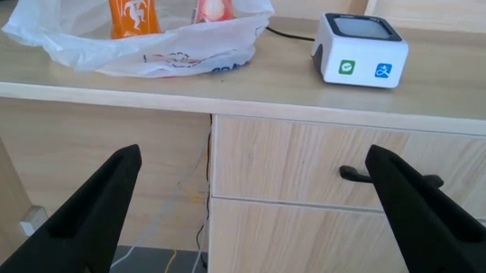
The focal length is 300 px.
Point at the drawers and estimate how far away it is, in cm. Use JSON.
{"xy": [340, 182], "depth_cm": 39.0}
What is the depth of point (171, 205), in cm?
106.4
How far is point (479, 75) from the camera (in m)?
0.450
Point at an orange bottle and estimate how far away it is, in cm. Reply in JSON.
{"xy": [133, 14], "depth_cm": 36.9}
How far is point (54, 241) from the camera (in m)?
0.078
